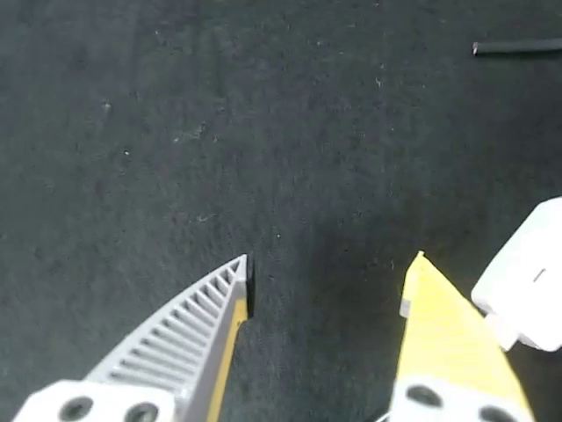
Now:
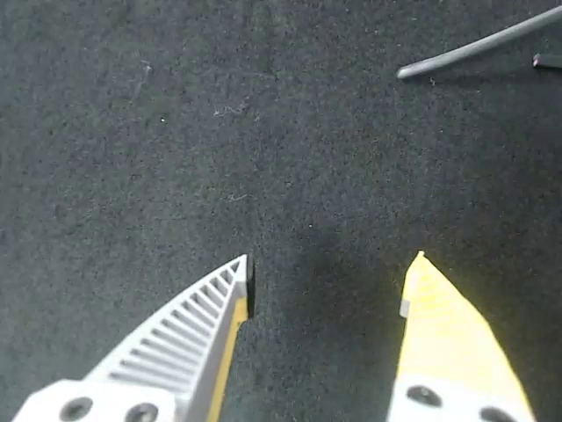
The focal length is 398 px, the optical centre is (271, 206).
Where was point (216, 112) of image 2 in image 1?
[175, 139]
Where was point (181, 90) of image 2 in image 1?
[140, 122]
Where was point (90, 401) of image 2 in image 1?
on the gripper
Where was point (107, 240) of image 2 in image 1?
[86, 274]
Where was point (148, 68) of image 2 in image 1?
[107, 105]
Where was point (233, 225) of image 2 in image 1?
[204, 245]
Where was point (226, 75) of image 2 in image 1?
[182, 103]
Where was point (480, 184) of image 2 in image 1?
[435, 175]
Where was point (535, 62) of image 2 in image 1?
[474, 51]
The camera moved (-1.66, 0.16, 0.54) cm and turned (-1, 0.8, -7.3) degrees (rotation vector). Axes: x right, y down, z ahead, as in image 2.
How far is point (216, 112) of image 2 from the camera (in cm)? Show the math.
In image 1: (175, 139)
Lens distortion: small
Without the rotation = (175, 139) rotated by (1, -0.8, 7.3) degrees = (179, 120)
Disparity in x = 179 - 216 = -37 px
Pixels from centre = 179 - 271 = -92 px
Depth = (focal length · move right - pixels from centre · move ahead) / disparity = (398 · (-1.66) - (-92) · 0.54) / (-37) = (-660.68 - (-49.68)) / (-37) = -611 / (-37) = 16.5 cm
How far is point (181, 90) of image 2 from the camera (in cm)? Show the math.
In image 1: (140, 122)
Lens distortion: small
Without the rotation = (140, 122) rotated by (1, -0.8, 7.3) degrees = (146, 98)
Disparity in x = 146 - 181 = -35 px
Pixels from centre = 146 - 271 = -125 px
Depth = (focal length · move right - pixels from centre · move ahead) / disparity = (398 · (-1.66) - (-125) · 0.54) / (-35) = (-660.68 - (-67.5)) / (-35) = -593.18 / (-35) = 16.9 cm
